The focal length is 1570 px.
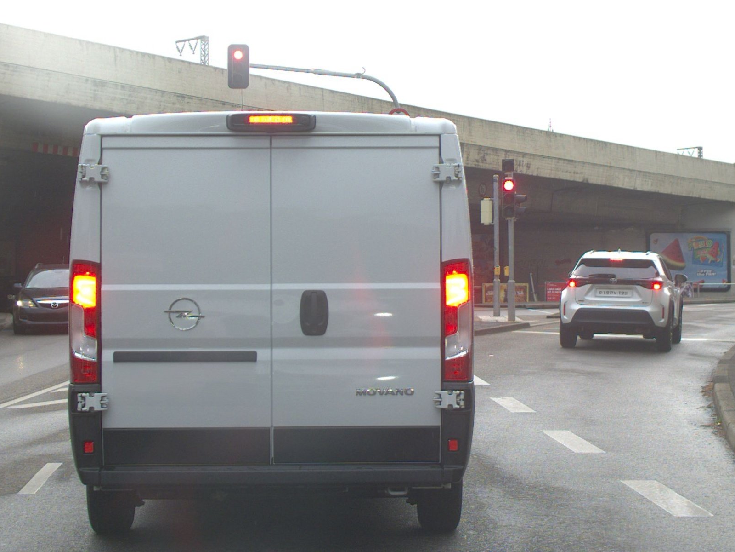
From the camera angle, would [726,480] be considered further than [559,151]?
No

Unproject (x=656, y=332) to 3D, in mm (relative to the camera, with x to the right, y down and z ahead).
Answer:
(4537, 877, 24787)

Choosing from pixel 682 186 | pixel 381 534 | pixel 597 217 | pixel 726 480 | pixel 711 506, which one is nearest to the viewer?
pixel 381 534

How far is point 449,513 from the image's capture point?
806 centimetres

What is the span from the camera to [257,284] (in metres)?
7.72

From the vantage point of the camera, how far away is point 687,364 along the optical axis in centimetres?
2167

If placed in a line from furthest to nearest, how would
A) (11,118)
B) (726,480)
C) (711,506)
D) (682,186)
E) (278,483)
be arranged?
(682,186)
(11,118)
(726,480)
(711,506)
(278,483)

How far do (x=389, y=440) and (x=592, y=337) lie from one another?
20.3m

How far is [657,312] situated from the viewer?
80.2ft

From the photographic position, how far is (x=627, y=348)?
24534 millimetres

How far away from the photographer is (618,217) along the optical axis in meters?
71.6

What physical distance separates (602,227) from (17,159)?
35.2 m

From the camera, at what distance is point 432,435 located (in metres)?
7.65

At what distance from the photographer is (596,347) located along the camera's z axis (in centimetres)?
2473

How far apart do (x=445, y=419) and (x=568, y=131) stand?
5267cm

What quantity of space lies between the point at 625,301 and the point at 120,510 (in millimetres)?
17639

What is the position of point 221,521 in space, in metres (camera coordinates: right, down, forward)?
(-0.71, 1.18, 7.64)

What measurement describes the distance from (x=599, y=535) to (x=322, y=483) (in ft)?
5.92

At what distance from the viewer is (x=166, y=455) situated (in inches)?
302

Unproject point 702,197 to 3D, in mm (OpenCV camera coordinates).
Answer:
(15151, -3533, 71409)

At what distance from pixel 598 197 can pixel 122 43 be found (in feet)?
97.2

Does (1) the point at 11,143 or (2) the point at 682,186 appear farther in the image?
(2) the point at 682,186

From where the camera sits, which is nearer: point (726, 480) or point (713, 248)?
point (726, 480)
